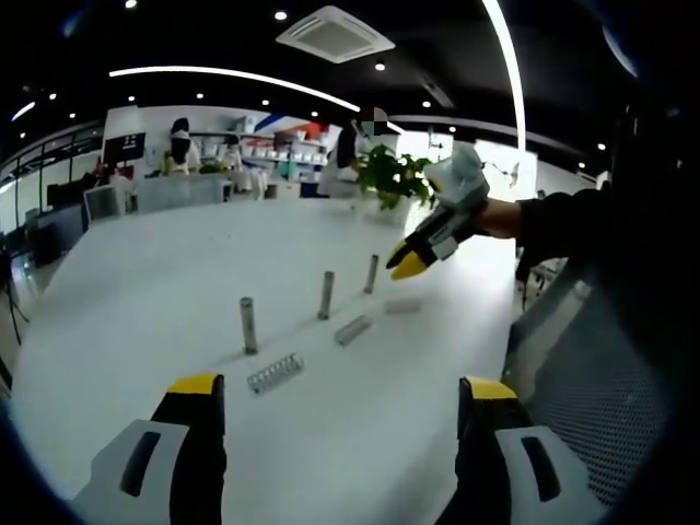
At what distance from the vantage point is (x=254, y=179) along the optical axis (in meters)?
2.562

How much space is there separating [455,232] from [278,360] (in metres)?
0.249

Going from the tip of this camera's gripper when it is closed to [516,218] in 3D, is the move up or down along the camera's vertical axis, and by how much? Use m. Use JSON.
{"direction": "up", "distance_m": 0.130}

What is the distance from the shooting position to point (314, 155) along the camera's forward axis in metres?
4.666

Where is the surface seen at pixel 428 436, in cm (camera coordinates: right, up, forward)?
(6.4, -13.2, 14.1)

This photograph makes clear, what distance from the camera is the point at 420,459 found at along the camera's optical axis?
0.121 meters

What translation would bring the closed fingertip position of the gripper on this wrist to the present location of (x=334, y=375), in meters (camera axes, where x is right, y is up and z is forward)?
(-0.016, -0.038, 0.081)

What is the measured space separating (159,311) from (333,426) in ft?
0.814

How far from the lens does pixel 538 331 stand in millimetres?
238

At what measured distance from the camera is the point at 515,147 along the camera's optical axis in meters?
3.158

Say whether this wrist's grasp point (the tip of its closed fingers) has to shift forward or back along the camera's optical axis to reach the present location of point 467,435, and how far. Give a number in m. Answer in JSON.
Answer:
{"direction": "back", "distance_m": 0.058}

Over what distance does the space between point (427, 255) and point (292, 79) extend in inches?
184.94

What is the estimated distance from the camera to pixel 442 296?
38.0 centimetres

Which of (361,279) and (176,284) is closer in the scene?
(176,284)

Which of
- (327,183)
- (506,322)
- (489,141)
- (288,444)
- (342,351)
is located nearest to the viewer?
(288,444)

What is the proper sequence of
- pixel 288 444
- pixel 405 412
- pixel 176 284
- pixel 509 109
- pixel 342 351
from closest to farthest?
1. pixel 288 444
2. pixel 405 412
3. pixel 342 351
4. pixel 176 284
5. pixel 509 109

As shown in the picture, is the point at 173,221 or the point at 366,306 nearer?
the point at 366,306

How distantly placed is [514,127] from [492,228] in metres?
4.751

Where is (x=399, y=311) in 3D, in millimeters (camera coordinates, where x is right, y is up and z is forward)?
(74, -58, 319)

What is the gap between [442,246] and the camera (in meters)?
0.273

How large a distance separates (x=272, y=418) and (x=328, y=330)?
0.420ft

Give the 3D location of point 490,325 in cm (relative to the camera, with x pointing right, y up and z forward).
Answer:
(22.5, -8.6, 30.7)

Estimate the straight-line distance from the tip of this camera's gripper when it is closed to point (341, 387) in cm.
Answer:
8.2

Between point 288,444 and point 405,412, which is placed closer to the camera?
point 288,444

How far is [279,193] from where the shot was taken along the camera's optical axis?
3.040 meters

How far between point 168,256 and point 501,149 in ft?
16.807

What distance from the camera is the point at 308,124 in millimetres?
4308
